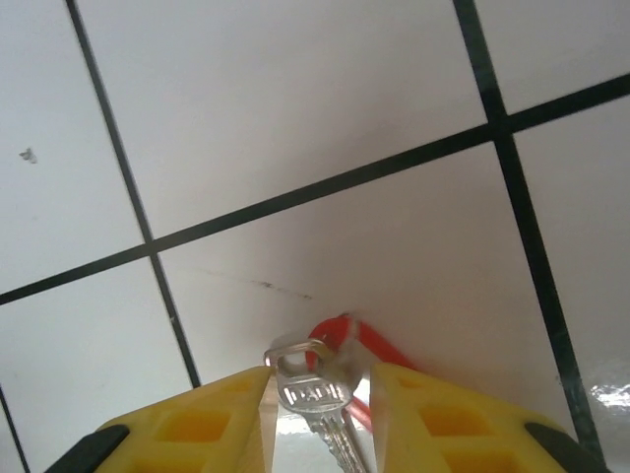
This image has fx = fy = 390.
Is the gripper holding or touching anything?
It seems to have a key with a tag between its fingers, though it's hard to tell whether it's gripping it yet.
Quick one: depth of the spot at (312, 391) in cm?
10.3 cm.
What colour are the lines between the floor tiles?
Dark, almost black
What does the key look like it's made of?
Shiny metal
